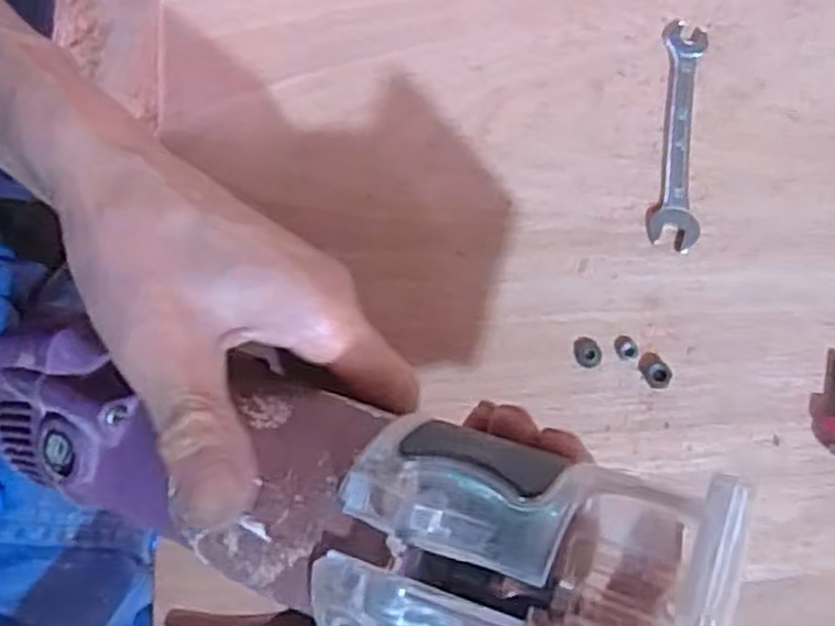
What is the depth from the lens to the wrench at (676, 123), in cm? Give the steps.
Edge pixels: (684, 23), (673, 251)
Real span across the line of sight ≈ 12.5 cm
Span in pixels = √((684 - 673)² + (251 - 23)²) = 228 px
Focal length ≈ 790 px
Distance from the camera = focal length · real span / span in pixels = 790 · 12.5 / 228 = 43.3 cm
